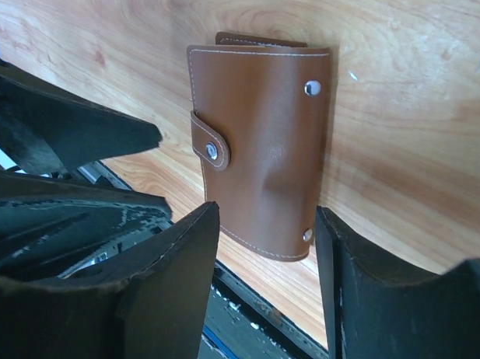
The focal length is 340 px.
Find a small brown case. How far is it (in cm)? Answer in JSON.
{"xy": [261, 78], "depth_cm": 14.3}
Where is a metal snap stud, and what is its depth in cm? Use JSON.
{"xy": [313, 86], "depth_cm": 13.6}
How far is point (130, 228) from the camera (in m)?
0.151
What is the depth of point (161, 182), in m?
0.276
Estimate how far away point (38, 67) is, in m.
0.393
